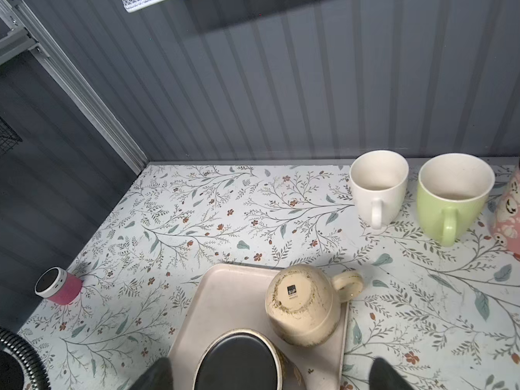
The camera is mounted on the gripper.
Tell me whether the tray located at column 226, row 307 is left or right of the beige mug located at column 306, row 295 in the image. left
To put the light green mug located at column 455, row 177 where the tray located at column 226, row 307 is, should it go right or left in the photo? left
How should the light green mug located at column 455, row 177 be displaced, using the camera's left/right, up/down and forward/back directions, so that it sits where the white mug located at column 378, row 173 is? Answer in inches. left 3.5, up 0.5, forward 2.1
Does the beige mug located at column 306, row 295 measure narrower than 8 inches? Yes
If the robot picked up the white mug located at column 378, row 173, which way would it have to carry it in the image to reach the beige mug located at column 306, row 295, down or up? down
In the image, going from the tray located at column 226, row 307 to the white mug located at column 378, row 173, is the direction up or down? up
